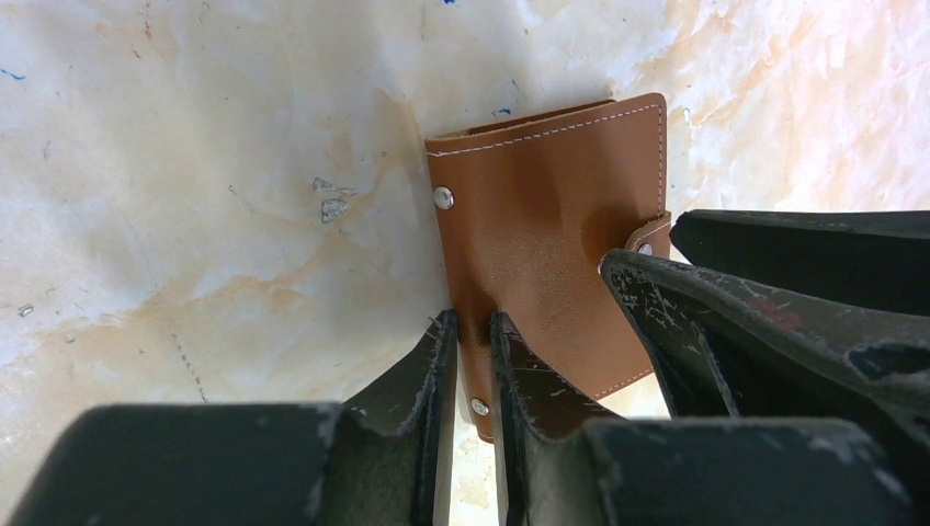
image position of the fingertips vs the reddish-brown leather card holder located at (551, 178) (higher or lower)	lower
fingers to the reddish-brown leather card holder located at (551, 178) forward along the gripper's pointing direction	3.1 cm
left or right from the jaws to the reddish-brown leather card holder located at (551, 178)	right
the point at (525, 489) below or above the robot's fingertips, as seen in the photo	below
